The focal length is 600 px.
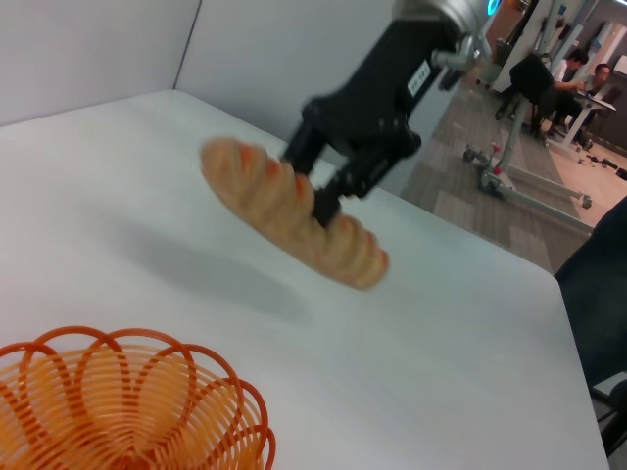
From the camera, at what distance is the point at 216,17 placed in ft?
2.537

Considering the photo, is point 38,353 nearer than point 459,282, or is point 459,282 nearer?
point 38,353

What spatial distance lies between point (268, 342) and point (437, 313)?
0.645ft

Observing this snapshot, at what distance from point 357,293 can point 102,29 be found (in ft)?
1.202

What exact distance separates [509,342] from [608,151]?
5.339 metres

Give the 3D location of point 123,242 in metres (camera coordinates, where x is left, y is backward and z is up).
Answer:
(0.136, -0.446, -0.003)

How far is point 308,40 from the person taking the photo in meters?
0.769

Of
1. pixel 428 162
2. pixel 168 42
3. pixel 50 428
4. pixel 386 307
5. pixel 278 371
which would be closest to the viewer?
pixel 50 428

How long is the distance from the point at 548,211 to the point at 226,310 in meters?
3.392

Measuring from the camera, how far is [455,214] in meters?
2.843

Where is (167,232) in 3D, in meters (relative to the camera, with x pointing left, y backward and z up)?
(0.113, -0.483, 0.004)

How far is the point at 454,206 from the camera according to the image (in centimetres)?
294.9

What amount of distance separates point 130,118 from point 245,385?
0.446 metres

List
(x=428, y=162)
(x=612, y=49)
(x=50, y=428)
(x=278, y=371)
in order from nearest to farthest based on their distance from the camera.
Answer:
(x=50, y=428) → (x=278, y=371) → (x=428, y=162) → (x=612, y=49)

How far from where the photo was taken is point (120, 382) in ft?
0.939

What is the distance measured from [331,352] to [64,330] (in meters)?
0.206

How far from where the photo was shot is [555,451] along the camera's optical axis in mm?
432

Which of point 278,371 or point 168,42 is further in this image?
point 168,42

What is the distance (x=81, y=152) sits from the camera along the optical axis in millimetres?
547

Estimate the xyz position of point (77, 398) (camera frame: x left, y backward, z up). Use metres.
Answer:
(0.104, -0.273, -0.073)

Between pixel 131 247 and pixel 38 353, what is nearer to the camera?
pixel 38 353

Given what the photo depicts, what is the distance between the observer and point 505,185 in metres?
3.453

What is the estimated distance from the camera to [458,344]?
0.510 metres
